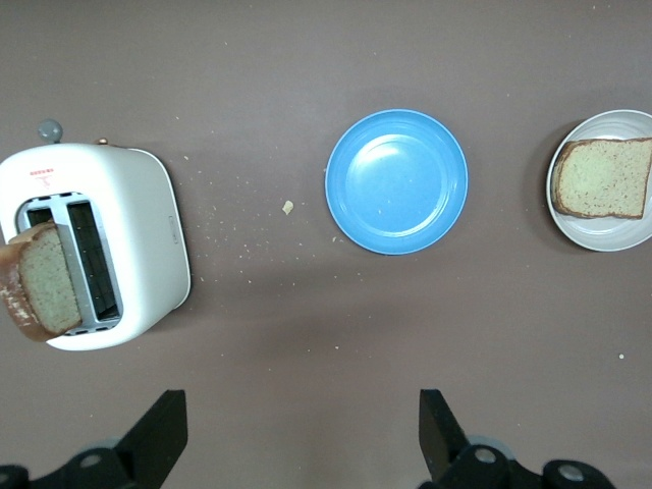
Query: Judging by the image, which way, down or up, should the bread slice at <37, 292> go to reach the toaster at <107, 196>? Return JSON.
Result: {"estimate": "up"}
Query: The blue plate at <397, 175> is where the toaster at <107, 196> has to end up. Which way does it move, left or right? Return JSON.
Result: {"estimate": "right"}
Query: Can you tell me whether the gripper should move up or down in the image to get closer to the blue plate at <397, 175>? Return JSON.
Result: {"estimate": "up"}
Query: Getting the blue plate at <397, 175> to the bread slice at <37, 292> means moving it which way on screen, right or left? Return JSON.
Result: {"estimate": "left"}
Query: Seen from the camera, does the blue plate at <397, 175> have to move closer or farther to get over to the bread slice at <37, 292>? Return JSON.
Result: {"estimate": "closer"}
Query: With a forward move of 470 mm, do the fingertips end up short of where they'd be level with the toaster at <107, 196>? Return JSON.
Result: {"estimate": false}
